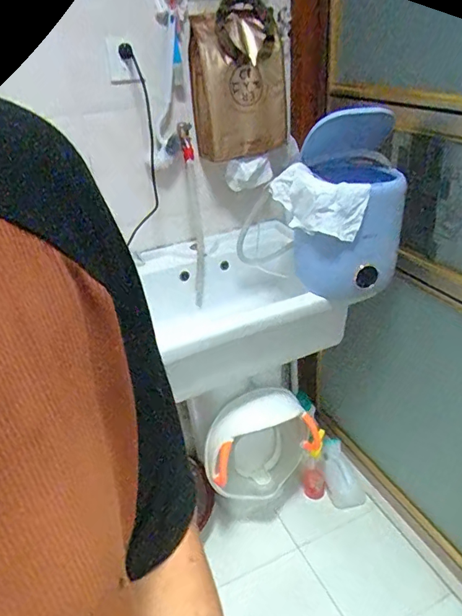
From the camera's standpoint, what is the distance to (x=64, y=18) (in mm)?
1171

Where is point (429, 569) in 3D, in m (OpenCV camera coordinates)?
(0.550, 0.725, 1.334)

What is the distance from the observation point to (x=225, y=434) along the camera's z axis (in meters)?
1.264

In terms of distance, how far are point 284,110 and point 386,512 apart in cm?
121.6

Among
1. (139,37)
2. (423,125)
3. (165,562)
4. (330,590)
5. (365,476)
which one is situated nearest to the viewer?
(165,562)

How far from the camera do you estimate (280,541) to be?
4.860ft

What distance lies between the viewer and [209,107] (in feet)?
4.055

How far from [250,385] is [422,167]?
67.5 centimetres

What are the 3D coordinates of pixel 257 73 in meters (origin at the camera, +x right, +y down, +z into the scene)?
(0.067, -0.598, 1.227)

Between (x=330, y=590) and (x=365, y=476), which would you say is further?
(x=365, y=476)

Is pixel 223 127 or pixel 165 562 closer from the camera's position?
pixel 165 562

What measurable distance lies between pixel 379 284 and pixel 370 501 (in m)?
0.809

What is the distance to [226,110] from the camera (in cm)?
123.2

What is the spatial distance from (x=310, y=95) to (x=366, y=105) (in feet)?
0.865

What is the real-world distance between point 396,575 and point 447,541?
0.178 meters

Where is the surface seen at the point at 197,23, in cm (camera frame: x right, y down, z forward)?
(-8.2, -69.0, 117.0)

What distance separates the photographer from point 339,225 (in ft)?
3.284

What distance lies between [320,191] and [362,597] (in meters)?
1.098

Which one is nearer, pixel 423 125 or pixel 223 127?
pixel 423 125

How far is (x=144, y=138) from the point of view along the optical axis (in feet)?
3.863

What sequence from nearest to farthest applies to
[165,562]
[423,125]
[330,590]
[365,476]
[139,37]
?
[165,562] < [423,125] < [139,37] < [330,590] < [365,476]

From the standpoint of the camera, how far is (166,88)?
3.995 feet

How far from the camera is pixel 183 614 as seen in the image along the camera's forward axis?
0.340m
